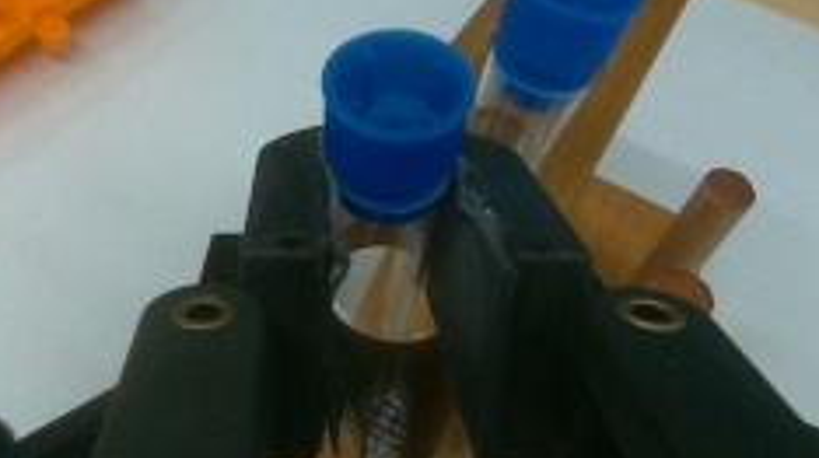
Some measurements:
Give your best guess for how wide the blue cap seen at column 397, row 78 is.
I'd put it at 0.5 inches.
